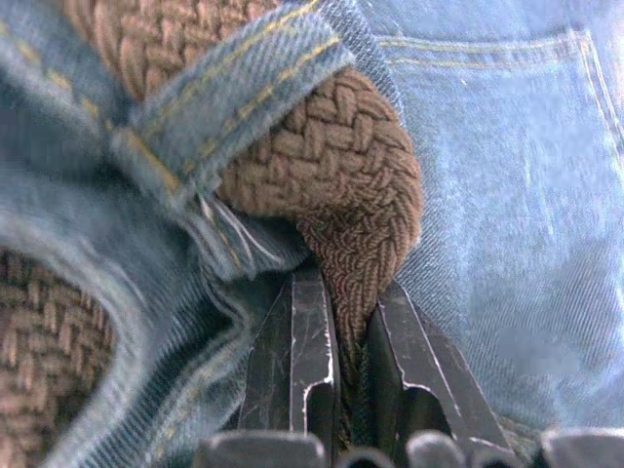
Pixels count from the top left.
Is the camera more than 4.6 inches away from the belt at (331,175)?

No.

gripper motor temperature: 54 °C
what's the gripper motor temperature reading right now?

the gripper motor is reading 54 °c.

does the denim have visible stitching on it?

yes, it does

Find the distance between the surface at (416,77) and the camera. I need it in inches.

Approximately 4.7 inches.

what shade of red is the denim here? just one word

blue

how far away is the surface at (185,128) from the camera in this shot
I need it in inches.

The depth is 2.4 inches.

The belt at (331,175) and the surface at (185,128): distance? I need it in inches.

The distance is about 1.0 inches.

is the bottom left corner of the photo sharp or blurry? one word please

blurry

